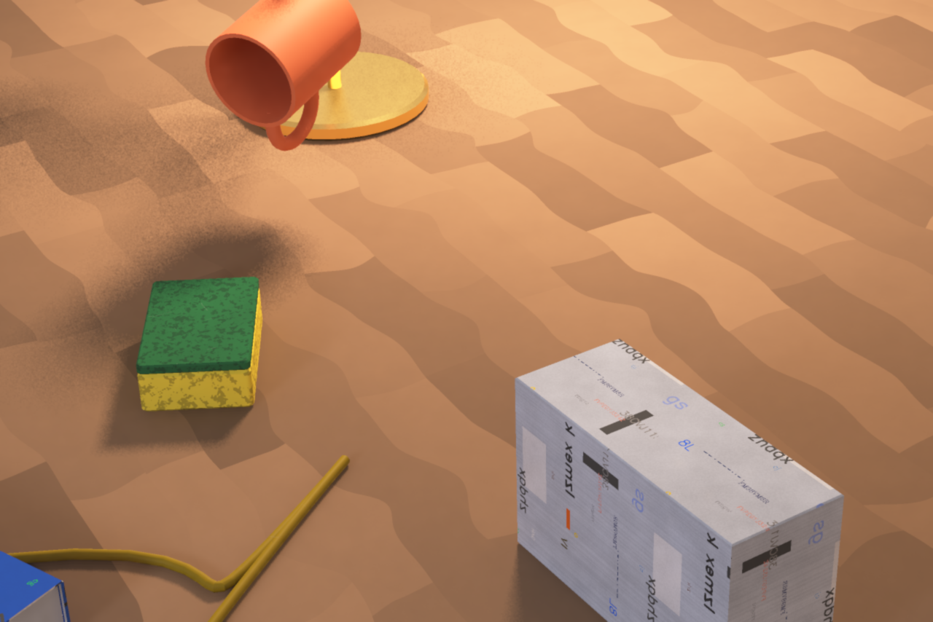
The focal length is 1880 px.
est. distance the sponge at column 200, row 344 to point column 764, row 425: 32.8 cm
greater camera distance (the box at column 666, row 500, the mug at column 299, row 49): the mug
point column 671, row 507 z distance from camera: 83.7 cm
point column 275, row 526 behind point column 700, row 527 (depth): 17.3 cm
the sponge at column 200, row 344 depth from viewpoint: 109.4 cm
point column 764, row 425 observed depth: 106.3 cm
